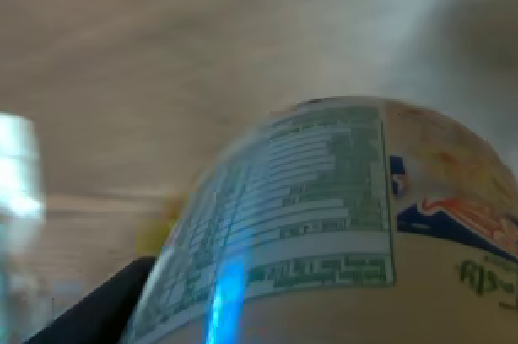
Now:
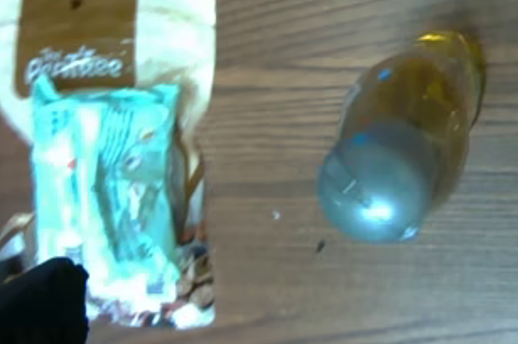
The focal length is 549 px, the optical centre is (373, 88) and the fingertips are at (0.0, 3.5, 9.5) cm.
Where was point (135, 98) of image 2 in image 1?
out of view
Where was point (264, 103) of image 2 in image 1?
[82, 226]
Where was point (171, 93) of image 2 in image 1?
out of view
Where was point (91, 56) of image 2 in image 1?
out of view
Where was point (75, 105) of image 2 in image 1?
out of view
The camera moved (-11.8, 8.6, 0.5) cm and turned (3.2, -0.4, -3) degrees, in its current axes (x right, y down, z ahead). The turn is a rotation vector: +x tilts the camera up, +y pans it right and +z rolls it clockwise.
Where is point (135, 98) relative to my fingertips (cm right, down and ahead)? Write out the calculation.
Same point in image 1: out of view, so can't triangulate
Estimated depth ≈ 30.0 cm
Right of the camera = (x − centre x) × depth ÷ focal length = (135 − 373) × 30.0 ÷ 549 = -13.0 cm
Down from the camera = (y − centre y) × depth ÷ focal length = (98 − 88) × 30.0 ÷ 549 = 0.5 cm
Offset = (right, down, depth) − fingertips = (-13.0, 0.5, 30.0) − (0.0, 3.5, 9.5) = (-13.0, -3.0, 20.5) cm
Between the fingers? no
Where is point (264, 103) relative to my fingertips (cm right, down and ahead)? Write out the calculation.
Same point in image 1: (82, 226)
Lens distortion: small
With the camera's turn undone = (82, 226) rotated by (-3.2, 0.4, 3) degrees = (75, 243)
Shift in x = 75 − 264 = -189 px
Pixels from centre = 75 − 373 = -298 px
Depth = (focal length × move right − pixels from centre × move ahead) ÷ shift = (549 × (-11.8) − (-298) × 0.5) ÷ (-189) = (-6478.2 − (-149)) ÷ (-189) = -6329.2 ÷ (-189) = 33.5 cm
Right of the camera = (x − centre x) × depth ÷ focal length = (264 − 373) × 33.5 ÷ 549 = -6.7 cm
Down from the camera = (y − centre y) × depth ÷ focal length = (103 − 88) × 33.5 ÷ 549 = 0.9 cm
Offset = (right, down, depth) − fingertips = (-6.7, 0.9, 33.5) − (0.0, 3.5, 9.5) = (-6.7, -2.6, 24.0) cm
Between the fingers? no
